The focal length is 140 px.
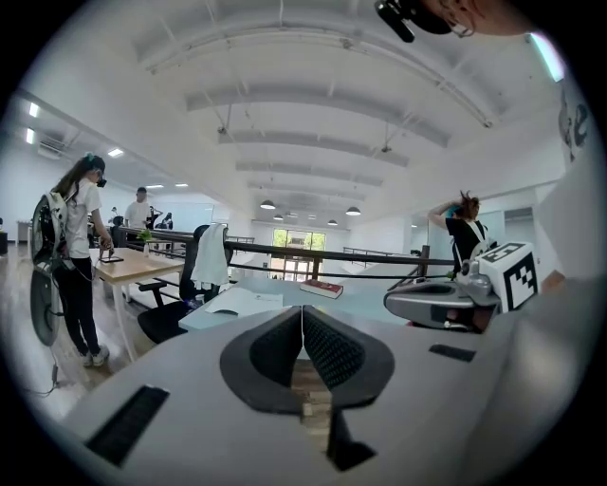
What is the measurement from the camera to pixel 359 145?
3.40 m

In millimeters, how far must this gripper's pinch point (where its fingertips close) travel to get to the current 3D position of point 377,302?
928

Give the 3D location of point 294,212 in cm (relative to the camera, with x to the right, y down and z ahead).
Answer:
(-37.4, -131.9, 654.3)

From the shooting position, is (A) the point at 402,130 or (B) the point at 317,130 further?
(B) the point at 317,130

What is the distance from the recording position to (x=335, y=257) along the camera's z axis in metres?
1.43

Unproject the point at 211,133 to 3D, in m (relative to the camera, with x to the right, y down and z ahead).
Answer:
(-2.318, -2.749, 2.790)

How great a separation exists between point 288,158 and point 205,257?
438.7cm

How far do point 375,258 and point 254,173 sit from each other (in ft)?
17.11

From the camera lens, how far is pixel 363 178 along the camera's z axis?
489.4cm

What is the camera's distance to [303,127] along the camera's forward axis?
299.0cm

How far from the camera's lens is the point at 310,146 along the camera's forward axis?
342.8cm

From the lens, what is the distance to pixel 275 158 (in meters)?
4.31

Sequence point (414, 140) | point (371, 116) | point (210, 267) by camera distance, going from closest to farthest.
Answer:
point (210, 267) → point (371, 116) → point (414, 140)

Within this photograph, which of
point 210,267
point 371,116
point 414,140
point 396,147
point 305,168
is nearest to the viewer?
point 210,267

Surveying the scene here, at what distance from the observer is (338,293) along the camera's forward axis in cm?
89.6

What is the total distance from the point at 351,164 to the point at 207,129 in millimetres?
4301

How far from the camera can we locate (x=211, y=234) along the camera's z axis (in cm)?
107.2

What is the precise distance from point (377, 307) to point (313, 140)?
4.05 metres

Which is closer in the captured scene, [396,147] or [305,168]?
[396,147]

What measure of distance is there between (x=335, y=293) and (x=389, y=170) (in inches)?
197.92

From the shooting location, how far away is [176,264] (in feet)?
3.60

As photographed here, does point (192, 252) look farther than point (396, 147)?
No

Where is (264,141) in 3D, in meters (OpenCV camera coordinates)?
(-1.028, -2.646, 3.327)

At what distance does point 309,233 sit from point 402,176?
14.449 ft

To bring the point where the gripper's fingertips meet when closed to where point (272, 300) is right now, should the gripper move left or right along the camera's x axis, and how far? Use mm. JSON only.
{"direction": "left", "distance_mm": 169}

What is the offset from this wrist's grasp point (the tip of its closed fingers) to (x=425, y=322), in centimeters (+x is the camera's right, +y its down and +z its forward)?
(12.2, 3.3, 0.1)

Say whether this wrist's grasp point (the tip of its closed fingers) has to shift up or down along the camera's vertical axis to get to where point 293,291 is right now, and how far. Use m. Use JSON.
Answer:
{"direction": "down", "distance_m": 0.297}
